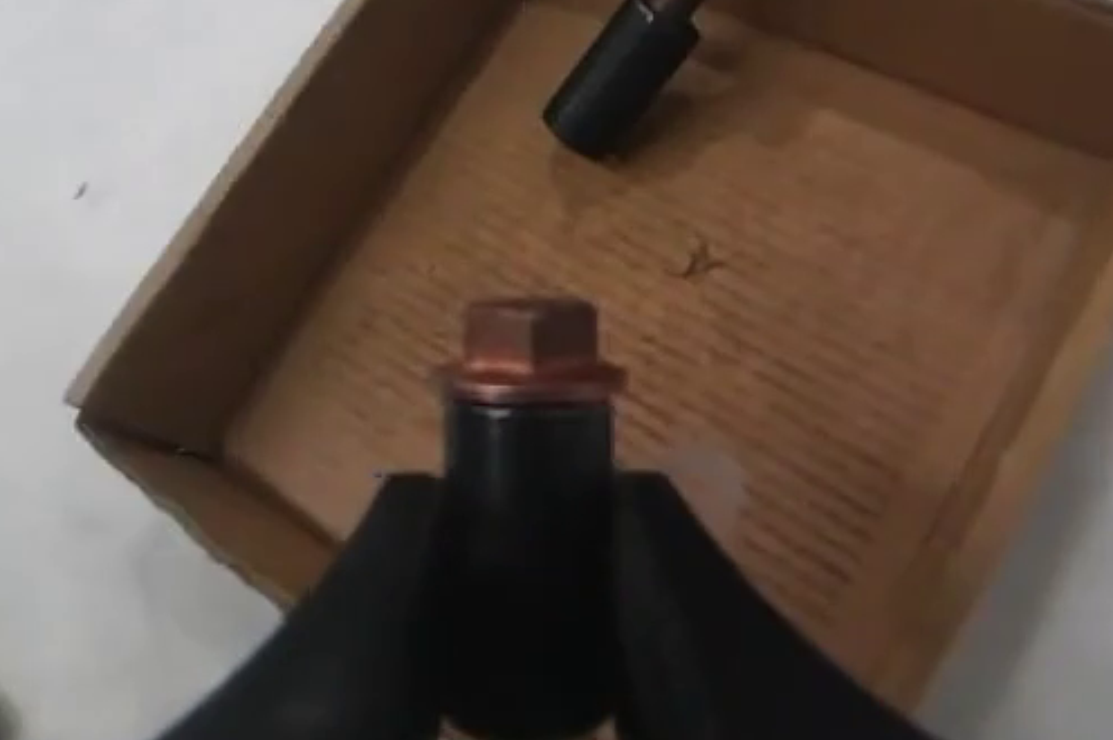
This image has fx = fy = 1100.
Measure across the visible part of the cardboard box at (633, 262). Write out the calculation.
True span ≈ 15.7 cm
Opposite edges: (285, 85), (1039, 469)
Span in pixels = √((1039 − 285)² + (469 − 85)²) = 846 px
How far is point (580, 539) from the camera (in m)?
0.11
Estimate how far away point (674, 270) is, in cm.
23.4
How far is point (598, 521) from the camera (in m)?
0.11
